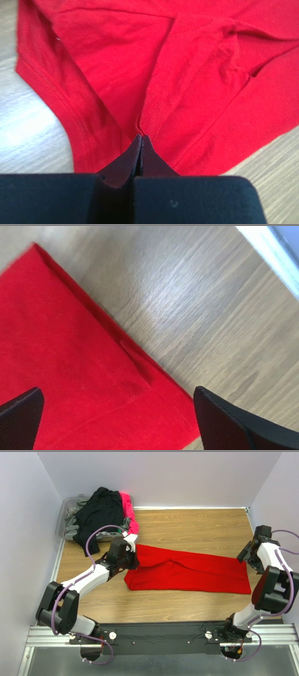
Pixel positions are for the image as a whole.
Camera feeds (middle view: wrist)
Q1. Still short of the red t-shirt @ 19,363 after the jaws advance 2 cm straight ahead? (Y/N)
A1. Y

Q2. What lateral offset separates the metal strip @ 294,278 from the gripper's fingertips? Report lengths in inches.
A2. 5.1 right

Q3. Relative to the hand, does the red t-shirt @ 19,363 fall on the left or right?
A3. left

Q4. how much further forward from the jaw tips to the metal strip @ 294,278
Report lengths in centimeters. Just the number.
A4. 9.2

